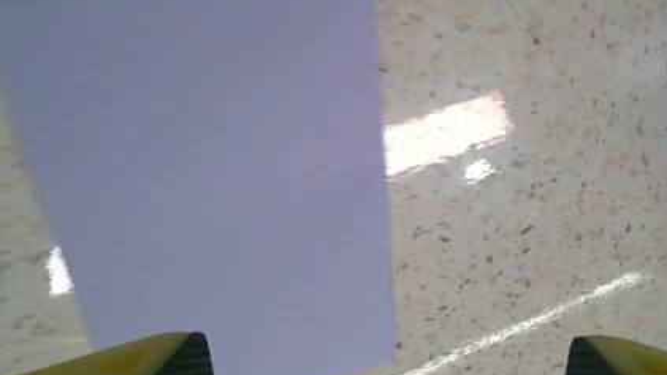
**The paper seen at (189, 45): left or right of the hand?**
left

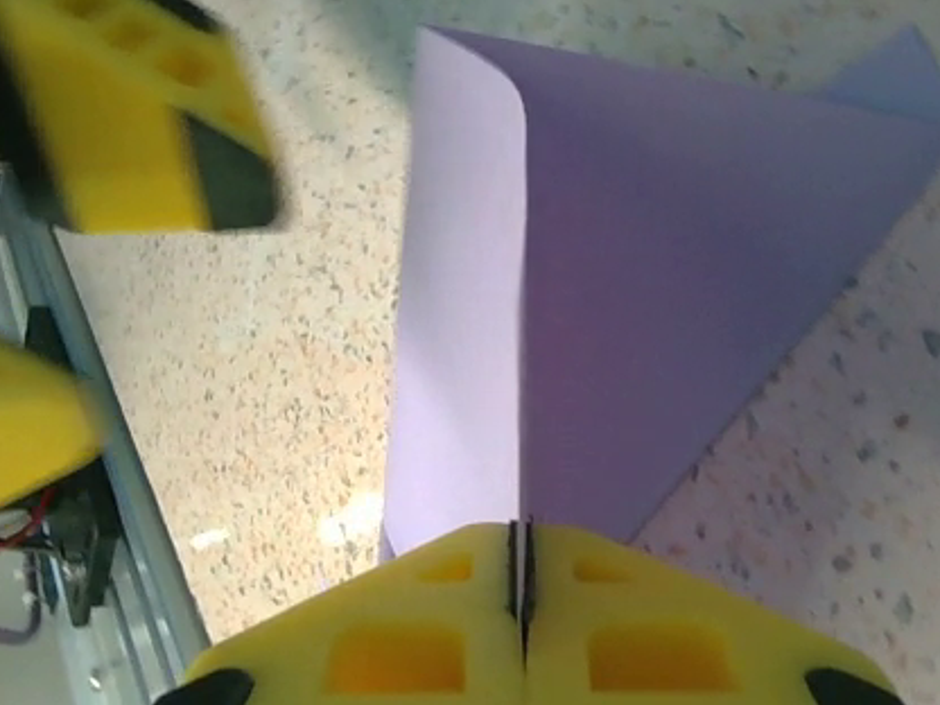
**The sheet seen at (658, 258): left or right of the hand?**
right

